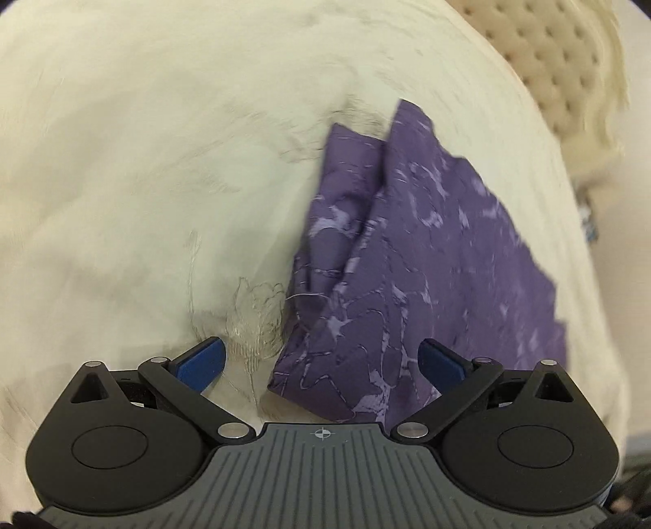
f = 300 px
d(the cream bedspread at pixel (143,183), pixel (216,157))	4.4cm.
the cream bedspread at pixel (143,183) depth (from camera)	13.1cm.
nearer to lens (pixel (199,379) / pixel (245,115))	Pixel (199,379).
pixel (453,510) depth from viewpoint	3.9cm.
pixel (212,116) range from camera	15.8cm.
